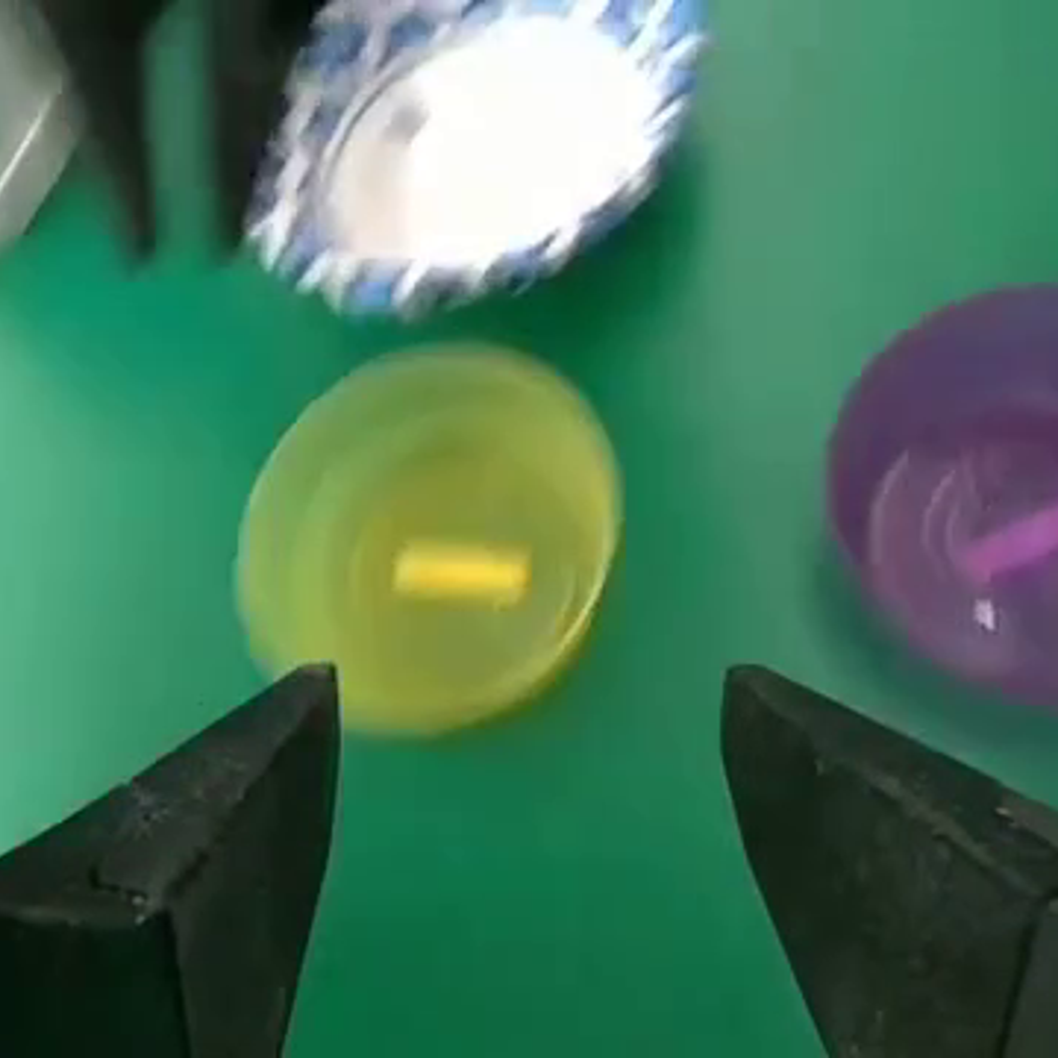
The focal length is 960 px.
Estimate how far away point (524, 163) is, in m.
0.372
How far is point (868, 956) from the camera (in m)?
0.077
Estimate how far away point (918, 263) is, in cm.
31.5
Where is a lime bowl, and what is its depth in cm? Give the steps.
Pixel: (421, 662)
Endpoints: (429, 348), (429, 733)
Span in pixels = 733 - 348 = 385 px
Actual span: about 12.4 cm
Depth = focal length * actual span / span in pixels = 960 * 12.4 / 385 = 30.9 cm
